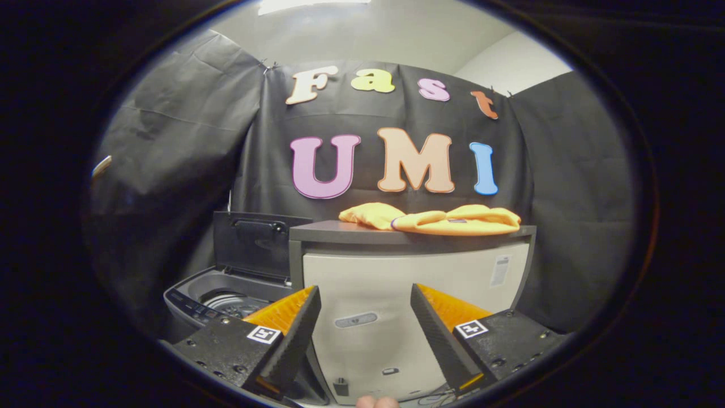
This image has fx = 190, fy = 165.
Give me the range from the camera to the spot at (389, 169). In cm, please. Return JSON.
Answer:
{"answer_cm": 70.5}
If I drew a straight line from the spot at (455, 292) to the spot at (389, 169), how long would it be in cm? Return JSON.
Answer:
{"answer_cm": 59.5}
Does the camera see the spot at (414, 339) from a shorter distance than the spot at (242, 192)? Return JSON.
Answer:
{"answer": true}
Is it the spot at (497, 243) or the spot at (274, 113) that's farther from the camera? Return JSON.
Answer:
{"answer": "spot at (274, 113)"}
depth from camera for the spot at (435, 274)
In cm, please. Return JSON.
Answer:
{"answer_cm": 19.2}
How far apart, point to point, are the spot at (497, 243) and the spot at (435, 274) in cm? Return JSON.
Answer:
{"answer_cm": 9.9}
